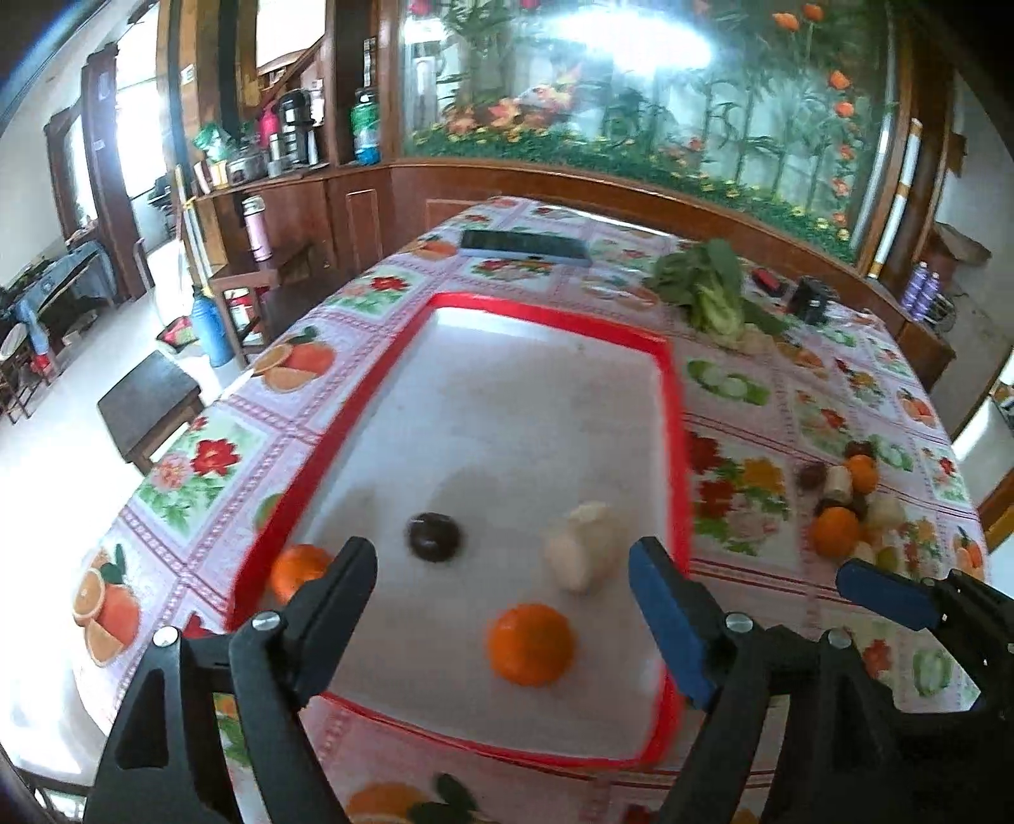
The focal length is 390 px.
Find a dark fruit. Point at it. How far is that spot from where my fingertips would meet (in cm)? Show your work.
Where the fingertips would meet: pixel (500, 537), depth ≈ 13.1 cm
Dark fruit: pixel (435, 537), depth ≈ 17.7 cm
Forward = object depth − fingertip depth = 17.7 − 13.1 = 4.6 cm
Right of the fingertips ≈ -3.1 cm
Down from the fingertips ≈ 1.3 cm
Distance = √(forward² + right² + down²) = √(4.6² + (-3.1)² + 1.3²) = 5.7 cm
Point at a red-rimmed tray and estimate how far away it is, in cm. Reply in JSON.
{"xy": [381, 374], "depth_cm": 25.7}
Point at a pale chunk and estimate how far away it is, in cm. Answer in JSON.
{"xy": [582, 555], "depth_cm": 17.1}
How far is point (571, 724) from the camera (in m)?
0.137
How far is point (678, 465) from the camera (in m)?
0.213
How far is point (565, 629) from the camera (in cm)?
14.8
